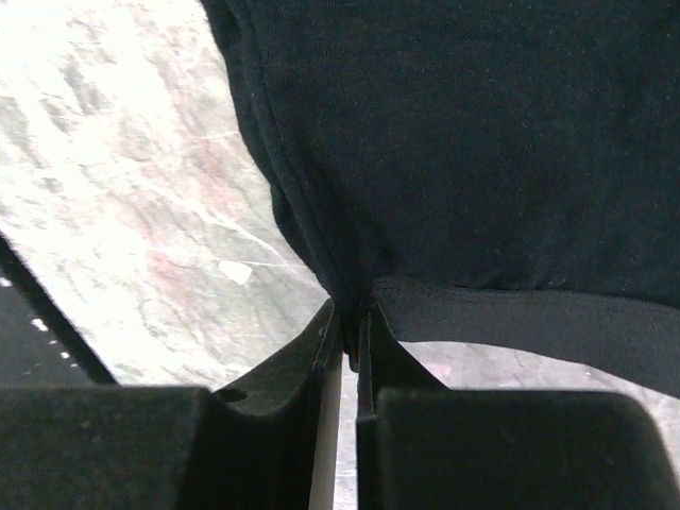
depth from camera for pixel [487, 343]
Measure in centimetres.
15.8cm
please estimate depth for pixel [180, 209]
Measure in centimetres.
14.4cm
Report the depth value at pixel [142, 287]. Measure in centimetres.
16.3cm
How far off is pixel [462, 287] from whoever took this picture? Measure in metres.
0.151m
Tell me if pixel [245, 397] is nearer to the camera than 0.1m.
yes
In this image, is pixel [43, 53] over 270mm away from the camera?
no
